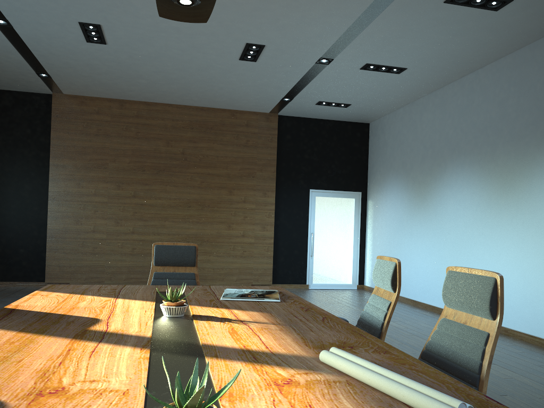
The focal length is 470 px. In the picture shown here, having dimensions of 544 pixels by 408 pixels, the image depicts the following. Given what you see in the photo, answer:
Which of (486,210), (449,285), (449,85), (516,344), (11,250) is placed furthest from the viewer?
(11,250)

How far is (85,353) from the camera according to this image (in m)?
1.70

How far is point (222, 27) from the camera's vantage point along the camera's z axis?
5.77m

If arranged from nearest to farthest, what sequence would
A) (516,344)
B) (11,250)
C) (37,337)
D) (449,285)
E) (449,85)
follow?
(37,337), (449,285), (516,344), (449,85), (11,250)

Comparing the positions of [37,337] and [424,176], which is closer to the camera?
[37,337]

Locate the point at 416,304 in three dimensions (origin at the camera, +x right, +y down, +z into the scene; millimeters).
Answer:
(2540, 1385, 8258)

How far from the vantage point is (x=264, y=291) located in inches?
130

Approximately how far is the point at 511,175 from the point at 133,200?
6654 mm

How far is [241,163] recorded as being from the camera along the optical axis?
9777 mm

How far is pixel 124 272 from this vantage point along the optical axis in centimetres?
925

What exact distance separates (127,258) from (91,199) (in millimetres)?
1334

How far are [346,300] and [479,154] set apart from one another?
11.4ft

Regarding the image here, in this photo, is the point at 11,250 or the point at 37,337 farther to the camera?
the point at 11,250

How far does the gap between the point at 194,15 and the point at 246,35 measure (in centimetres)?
329

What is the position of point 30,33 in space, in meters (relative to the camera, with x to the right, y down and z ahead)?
(-3.15, -2.51, 6.14)

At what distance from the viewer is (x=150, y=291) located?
3.35m

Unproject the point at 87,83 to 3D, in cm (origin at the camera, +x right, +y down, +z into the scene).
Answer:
(-324, -250, 828)

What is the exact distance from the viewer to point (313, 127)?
33.6 ft

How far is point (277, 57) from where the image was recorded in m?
6.68

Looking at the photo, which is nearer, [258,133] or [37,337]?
[37,337]

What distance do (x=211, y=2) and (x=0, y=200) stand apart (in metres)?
7.83

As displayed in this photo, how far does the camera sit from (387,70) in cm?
704

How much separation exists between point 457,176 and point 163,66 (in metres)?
4.84
